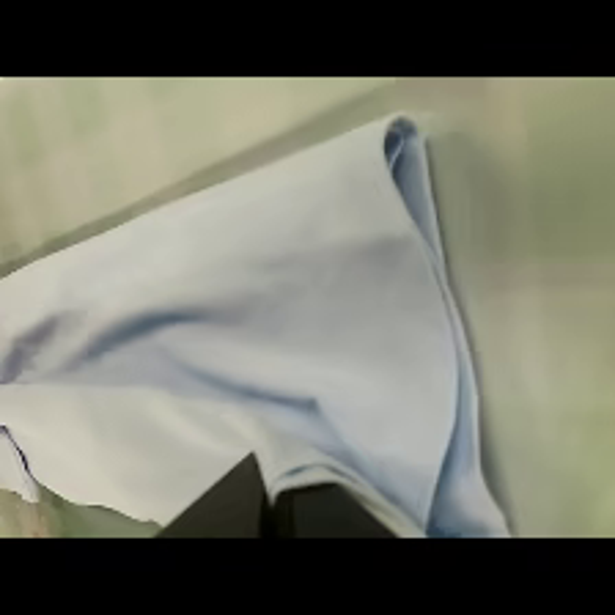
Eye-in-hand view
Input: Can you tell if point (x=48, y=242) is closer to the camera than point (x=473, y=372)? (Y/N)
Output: N
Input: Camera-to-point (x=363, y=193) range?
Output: approx. 7.7 inches
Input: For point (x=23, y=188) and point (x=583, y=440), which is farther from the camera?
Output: point (x=23, y=188)
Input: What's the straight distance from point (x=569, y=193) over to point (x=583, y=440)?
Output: approx. 2.6 inches
